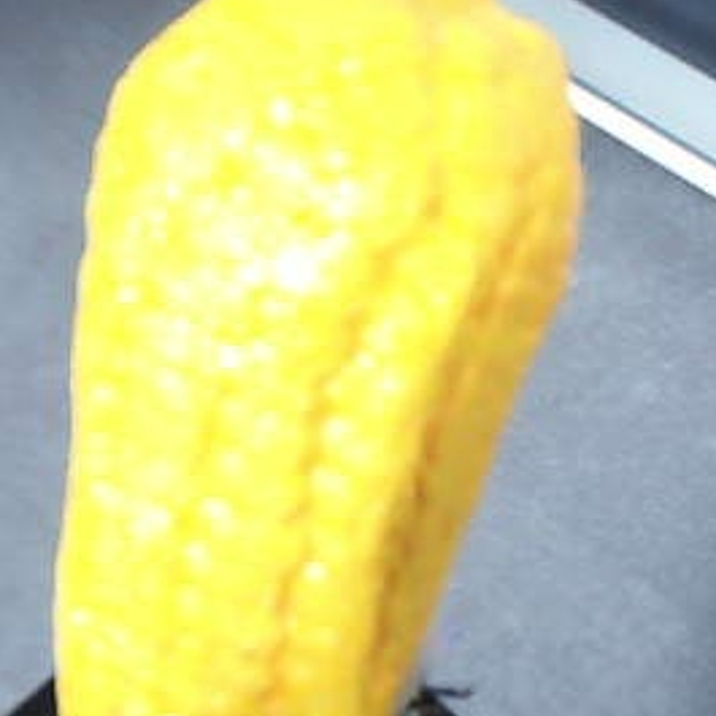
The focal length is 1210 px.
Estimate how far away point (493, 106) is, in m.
0.086
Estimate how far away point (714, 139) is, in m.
0.305
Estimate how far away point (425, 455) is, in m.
0.092
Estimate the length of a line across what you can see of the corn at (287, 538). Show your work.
True size ≈ 3.3 cm
Opposite edges: (65, 515), (454, 556)
Size in the image = √((454 − 65)² + (556 − 515)²) = 391 px
